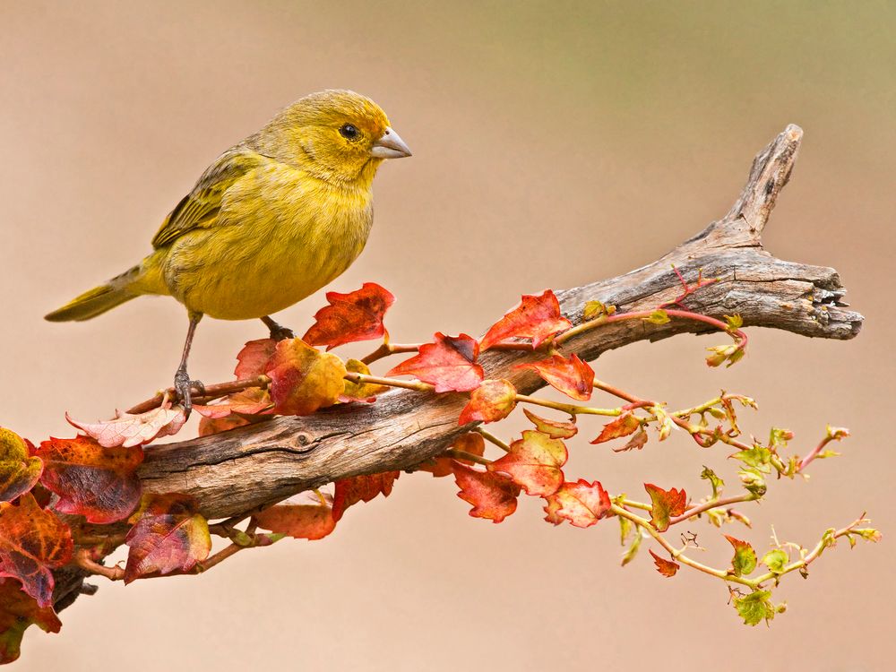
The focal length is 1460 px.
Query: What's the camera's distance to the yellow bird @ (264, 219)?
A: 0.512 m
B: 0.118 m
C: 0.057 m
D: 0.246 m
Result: A
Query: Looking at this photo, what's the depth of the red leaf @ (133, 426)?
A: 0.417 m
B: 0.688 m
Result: A
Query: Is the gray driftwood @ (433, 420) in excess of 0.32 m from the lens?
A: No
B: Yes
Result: B
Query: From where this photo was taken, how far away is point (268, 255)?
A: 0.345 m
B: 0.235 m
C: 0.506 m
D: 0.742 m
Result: C
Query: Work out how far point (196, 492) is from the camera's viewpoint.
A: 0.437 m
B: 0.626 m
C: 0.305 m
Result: A
